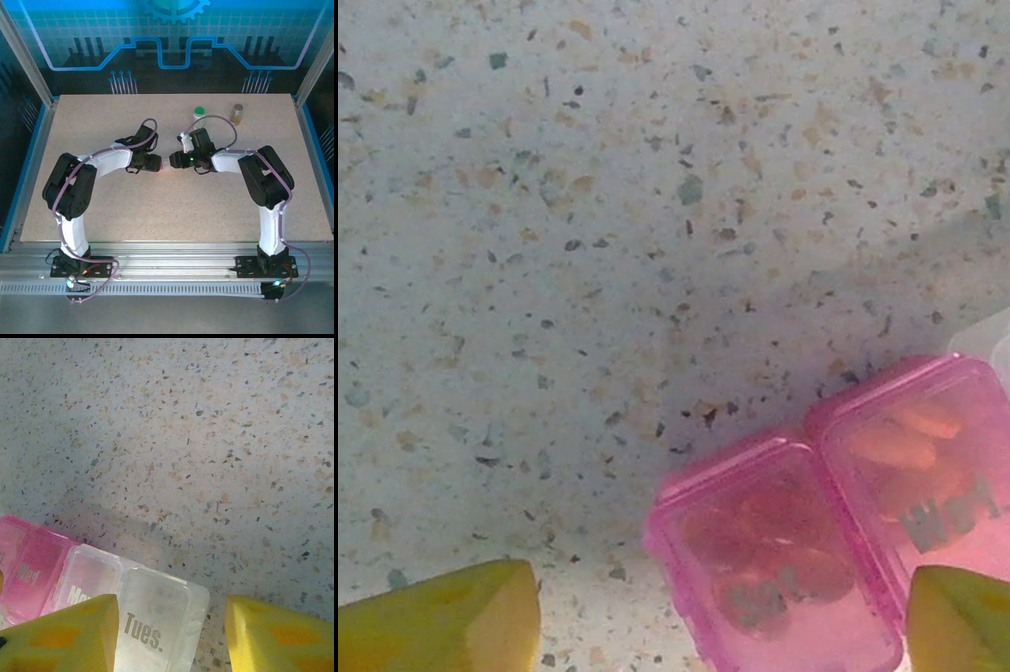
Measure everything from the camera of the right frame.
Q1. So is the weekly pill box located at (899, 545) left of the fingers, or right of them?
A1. Going by the photo, right.

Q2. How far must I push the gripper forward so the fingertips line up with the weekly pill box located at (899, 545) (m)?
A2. Close to 0.007 m.

